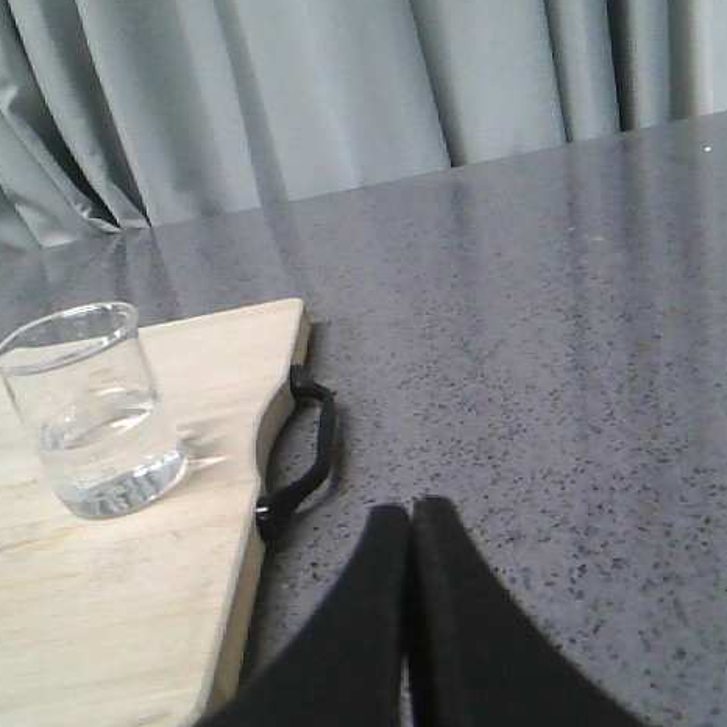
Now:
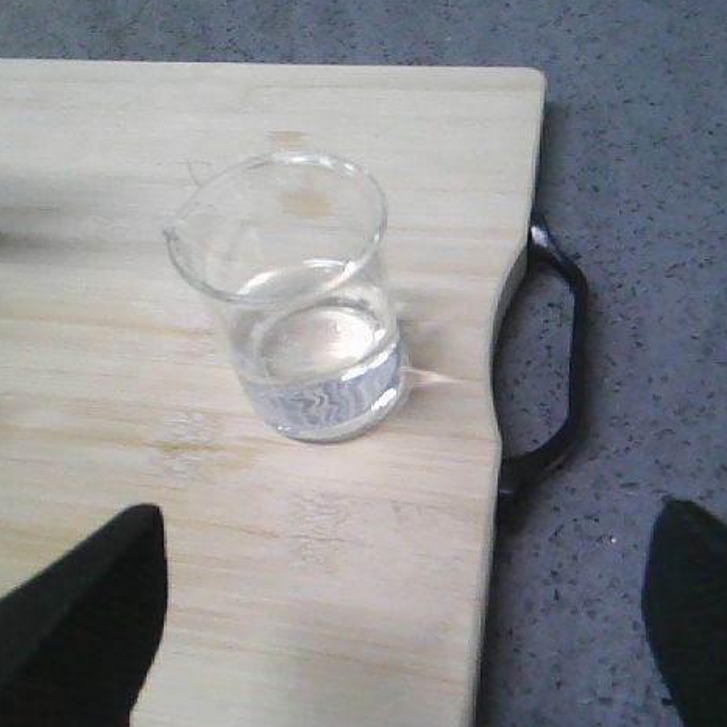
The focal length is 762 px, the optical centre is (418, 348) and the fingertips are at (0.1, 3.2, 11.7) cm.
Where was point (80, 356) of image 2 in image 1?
out of view
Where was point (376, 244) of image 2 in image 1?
[130, 330]
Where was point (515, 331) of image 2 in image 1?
[288, 442]
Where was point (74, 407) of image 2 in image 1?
out of view
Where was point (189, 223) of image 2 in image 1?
[7, 360]
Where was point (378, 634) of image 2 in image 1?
[156, 601]
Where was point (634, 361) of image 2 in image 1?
[374, 436]
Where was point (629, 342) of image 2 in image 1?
[371, 427]
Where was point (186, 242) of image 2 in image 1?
[3, 368]
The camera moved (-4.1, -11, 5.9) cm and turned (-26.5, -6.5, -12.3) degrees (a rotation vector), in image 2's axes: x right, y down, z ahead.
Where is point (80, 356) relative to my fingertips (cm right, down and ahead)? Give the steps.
Match in image 1: out of view, so can't triangulate
Estimated depth: about 23.0 cm
Right of the camera = (x - centre x) * depth / focal length = (80 - 418) * 23.0 / 762 = -10.2 cm
Down from the camera = (y - centre y) * depth / focal length = (356 - 348) * 23.0 / 762 = 0.2 cm
From the fingertips = (right, down, depth) - fingertips = (-10.2, 0.2, 23.0) - (0.1, 3.2, 11.7) = (-10.3, -3.0, 11.3) cm
Between the fingers? no
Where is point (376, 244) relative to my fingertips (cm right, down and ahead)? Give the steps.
Match in image 1: (130, 330)
Lens distortion: small
Without the rotation = (130, 330) rotated by (26.5, 6.5, 12.3) degrees = (244, -107)
Shift in y = -107 - 244 = -351 px
Pixels from centre = -107 - 348 = -455 px
Depth = (focal length * move down - pixels from centre * move ahead) / shift = (762 * (-11) - (-455) * 5.9) / (-351) = (-8382 - (-2684.5)) / (-351) = -5697.5 / (-351) = 16.2 cm
Right of the camera = (x - centre x) * depth / focal length = (376 - 418) * 16.2 / 762 = -0.9 cm
Down from the camera = (y - centre y) * depth / focal length = (244 - 348) * 16.2 / 762 = -2.2 cm
From the fingertips = (right, down, depth) - fingertips = (-0.9, -2.2, 16.2) - (0.1, 3.2, 11.7) = (-1.0, -5.4, 4.5) cm
Between the fingers? no
